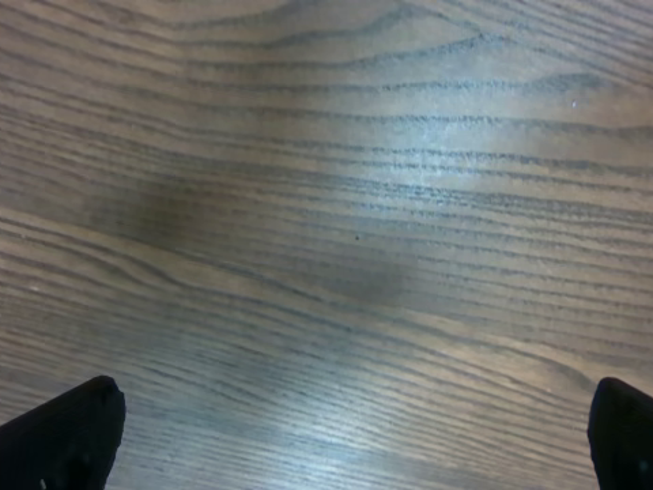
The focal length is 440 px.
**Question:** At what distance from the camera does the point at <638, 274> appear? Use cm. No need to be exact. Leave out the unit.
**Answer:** 19

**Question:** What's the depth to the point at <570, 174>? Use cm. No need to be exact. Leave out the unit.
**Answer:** 19

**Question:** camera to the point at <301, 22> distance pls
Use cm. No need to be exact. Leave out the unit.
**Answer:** 17

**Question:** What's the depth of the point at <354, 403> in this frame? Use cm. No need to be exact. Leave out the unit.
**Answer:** 21

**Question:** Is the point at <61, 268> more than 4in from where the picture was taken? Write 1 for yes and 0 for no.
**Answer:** 1

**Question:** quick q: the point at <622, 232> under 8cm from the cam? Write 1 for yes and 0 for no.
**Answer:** 0

